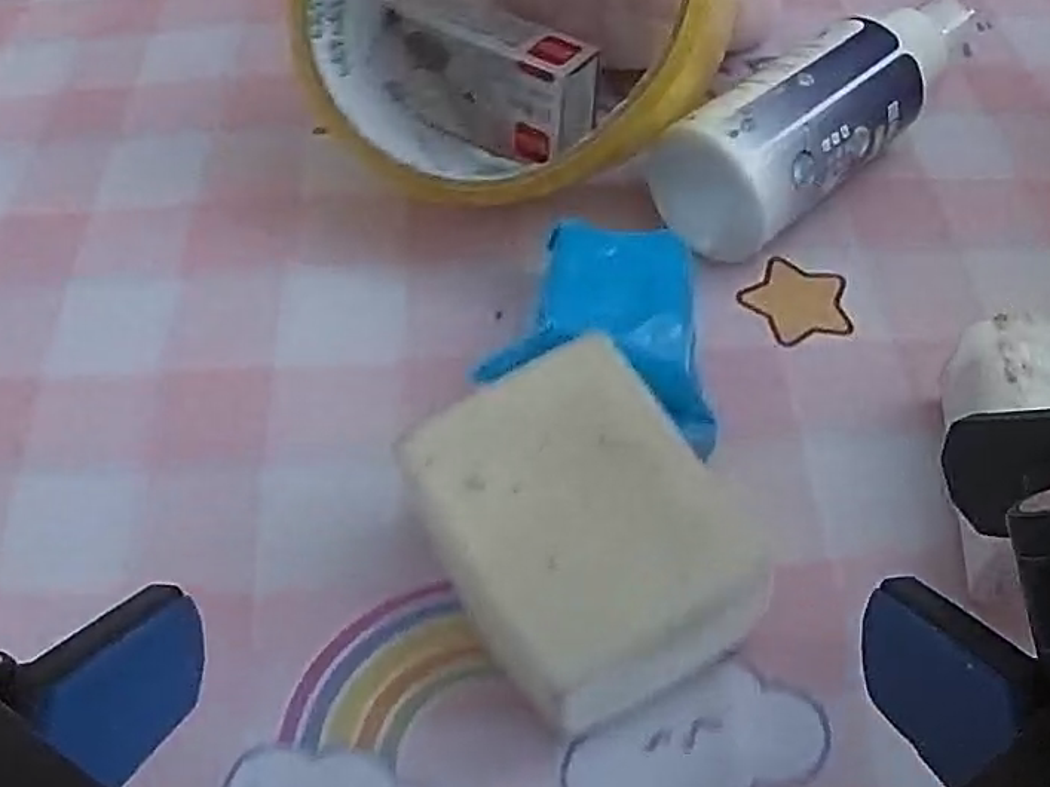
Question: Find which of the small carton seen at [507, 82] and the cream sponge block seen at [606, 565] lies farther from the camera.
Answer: The small carton is deeper.

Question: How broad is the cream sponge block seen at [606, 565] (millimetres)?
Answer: Something like 43 millimetres.

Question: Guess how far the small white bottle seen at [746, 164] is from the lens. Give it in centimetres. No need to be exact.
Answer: Roughly 22 centimetres.

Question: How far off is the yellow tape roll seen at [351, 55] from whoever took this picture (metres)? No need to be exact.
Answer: 0.24 metres or so.

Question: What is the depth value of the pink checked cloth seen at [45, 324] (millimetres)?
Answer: Looks like 230 millimetres.

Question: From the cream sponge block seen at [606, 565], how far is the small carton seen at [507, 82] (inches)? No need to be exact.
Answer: The distance is about 5 inches.

